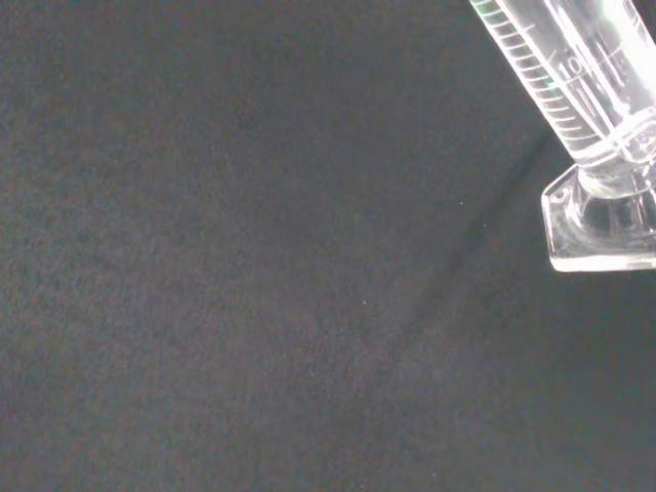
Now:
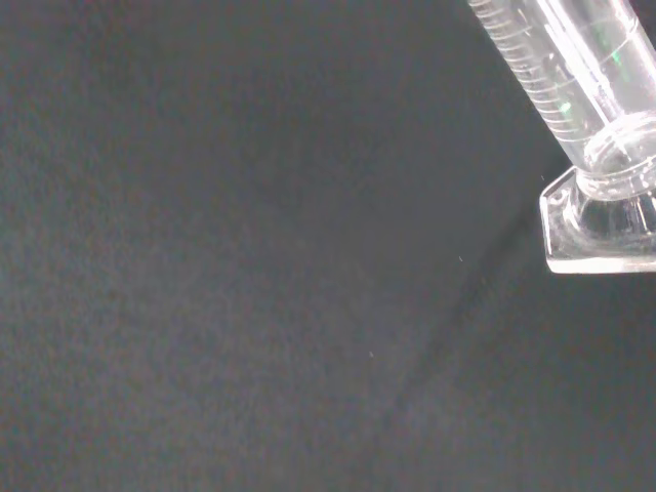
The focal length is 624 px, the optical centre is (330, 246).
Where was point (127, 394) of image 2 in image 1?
[103, 342]
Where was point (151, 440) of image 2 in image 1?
[130, 390]
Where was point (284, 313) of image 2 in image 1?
[271, 259]
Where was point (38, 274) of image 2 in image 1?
[2, 213]
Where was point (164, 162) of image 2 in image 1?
[139, 91]
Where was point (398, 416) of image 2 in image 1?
[390, 367]
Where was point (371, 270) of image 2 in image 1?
[365, 214]
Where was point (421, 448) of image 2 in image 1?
[413, 400]
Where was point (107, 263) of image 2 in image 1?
[78, 203]
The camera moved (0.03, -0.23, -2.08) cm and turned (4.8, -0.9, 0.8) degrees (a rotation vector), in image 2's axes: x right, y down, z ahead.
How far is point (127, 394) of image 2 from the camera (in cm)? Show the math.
Match in image 1: (103, 342)
Lens distortion: small
Without the rotation = (103, 342) rotated by (-4.8, 0.9, -0.8) degrees = (112, 399)
Disparity in x = 112 - 127 = -15 px
Pixels from centre = 112 - 330 = -218 px
Depth = (focal length * move right - pixels from centre * move ahead) / disparity = (624 * 0.03 - (-218) * (-2.08)) / (-15) = (18.72 - 453.44) / (-15) = -434.72 / (-15) = 29.0 cm
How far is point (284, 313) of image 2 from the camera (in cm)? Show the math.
Match in image 1: (271, 259)
Lens distortion: small
Without the rotation = (271, 259) rotated by (-4.8, 0.9, -0.8) degrees = (281, 312)
Disparity in x = 281 - 284 = -3 px, too small to triangulate
Depth by eye ~ 30.6 cm
